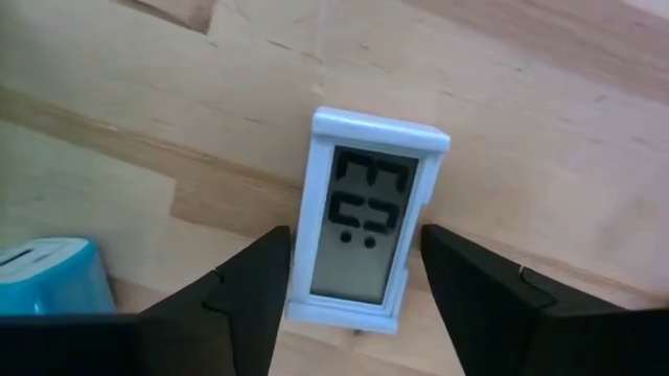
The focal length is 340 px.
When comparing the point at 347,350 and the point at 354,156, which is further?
the point at 347,350

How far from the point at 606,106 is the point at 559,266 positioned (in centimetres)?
5.1

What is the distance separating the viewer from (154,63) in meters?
0.093

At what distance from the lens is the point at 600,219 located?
10.3 cm

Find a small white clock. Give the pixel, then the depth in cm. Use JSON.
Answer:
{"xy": [361, 224], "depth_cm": 9.4}

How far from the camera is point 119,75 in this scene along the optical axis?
95mm

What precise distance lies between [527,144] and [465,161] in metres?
0.017

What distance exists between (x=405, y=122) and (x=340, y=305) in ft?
0.180

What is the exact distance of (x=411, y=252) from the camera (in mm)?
110

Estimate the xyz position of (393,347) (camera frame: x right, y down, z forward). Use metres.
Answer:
(0.022, 0.058, 0.123)

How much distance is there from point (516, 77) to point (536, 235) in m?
0.049

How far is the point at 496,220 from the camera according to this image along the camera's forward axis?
104mm

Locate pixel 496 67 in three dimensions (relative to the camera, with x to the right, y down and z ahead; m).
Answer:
(0.043, -0.031, 0.090)

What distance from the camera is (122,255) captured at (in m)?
0.114

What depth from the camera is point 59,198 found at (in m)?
0.108

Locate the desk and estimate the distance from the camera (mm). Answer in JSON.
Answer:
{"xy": [544, 125], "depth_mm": 94}

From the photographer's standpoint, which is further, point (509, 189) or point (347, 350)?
point (347, 350)

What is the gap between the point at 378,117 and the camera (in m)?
0.093
